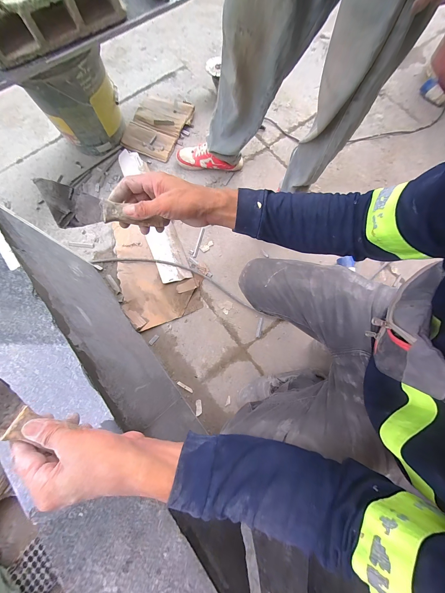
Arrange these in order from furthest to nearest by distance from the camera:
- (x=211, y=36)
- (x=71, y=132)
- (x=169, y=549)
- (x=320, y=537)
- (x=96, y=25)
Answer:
(x=211, y=36), (x=71, y=132), (x=96, y=25), (x=169, y=549), (x=320, y=537)

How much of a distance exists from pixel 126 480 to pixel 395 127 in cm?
148.1

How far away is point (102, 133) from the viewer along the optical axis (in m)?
0.961

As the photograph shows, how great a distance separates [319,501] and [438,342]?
213 millimetres

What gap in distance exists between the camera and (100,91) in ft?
2.791

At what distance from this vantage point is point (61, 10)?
0.647 metres

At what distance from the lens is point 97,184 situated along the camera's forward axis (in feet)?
3.257

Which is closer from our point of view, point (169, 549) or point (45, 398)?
point (169, 549)

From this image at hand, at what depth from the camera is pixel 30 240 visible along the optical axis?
55.0cm

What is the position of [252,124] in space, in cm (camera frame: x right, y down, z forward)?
(9.5, -53.8, 74.0)

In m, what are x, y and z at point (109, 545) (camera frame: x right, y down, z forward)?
(-0.162, 0.358, 0.316)

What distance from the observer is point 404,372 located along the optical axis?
25.1cm

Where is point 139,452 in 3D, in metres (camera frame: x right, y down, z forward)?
(-0.087, 0.166, 0.237)

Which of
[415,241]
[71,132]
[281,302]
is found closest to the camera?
[415,241]

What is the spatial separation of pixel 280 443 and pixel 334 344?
0.243m

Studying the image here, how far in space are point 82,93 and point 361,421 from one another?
122.1 cm

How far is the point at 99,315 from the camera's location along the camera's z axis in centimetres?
59.9

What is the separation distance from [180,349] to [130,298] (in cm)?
25.9

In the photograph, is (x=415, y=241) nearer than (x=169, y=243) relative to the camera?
Yes

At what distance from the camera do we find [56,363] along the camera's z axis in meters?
0.385

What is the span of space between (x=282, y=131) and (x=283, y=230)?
95.1cm

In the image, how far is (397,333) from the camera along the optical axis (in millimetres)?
262

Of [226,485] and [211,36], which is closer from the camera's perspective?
[226,485]
